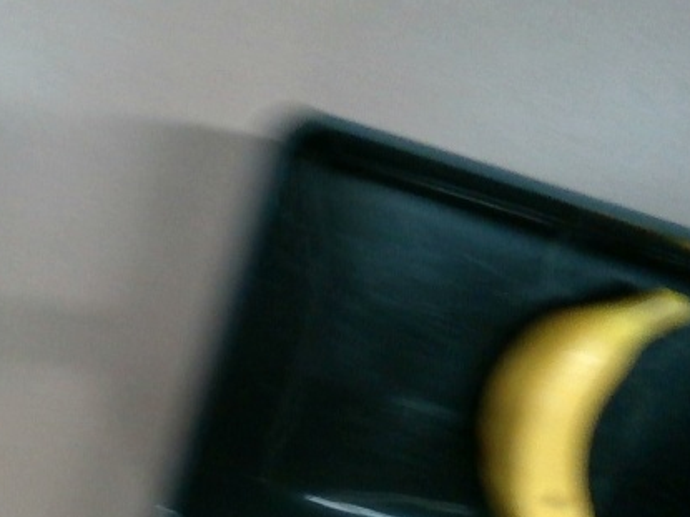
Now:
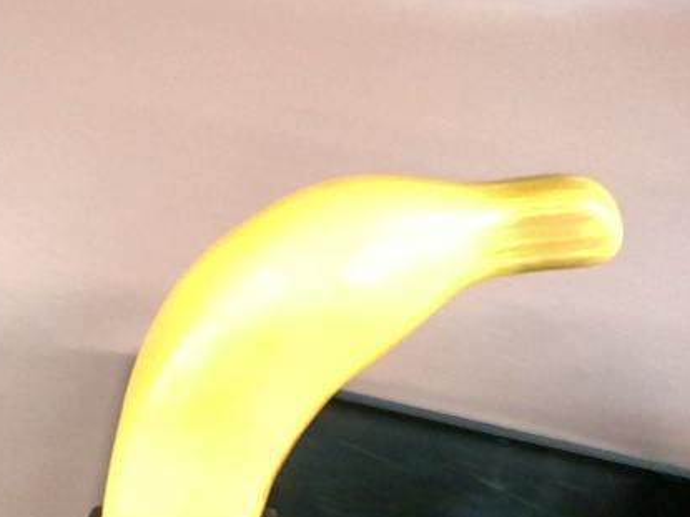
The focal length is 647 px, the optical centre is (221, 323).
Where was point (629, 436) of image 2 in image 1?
out of view
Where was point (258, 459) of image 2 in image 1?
moved
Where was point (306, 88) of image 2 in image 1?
out of view
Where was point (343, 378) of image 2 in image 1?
moved
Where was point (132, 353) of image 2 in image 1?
[204, 123]
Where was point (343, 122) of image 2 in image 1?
out of view
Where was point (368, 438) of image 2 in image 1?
[492, 252]
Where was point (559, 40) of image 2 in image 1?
out of view
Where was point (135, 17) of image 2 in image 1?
out of view
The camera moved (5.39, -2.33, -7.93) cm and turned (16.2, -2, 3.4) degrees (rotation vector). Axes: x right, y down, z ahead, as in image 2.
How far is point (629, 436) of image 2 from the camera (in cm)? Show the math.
Match in image 1: out of view, so can't triangulate
Depth ≈ 37.4 cm
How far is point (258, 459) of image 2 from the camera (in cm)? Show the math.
Match in image 1: it moved, so can't triangulate
Depth ≈ 12.2 cm
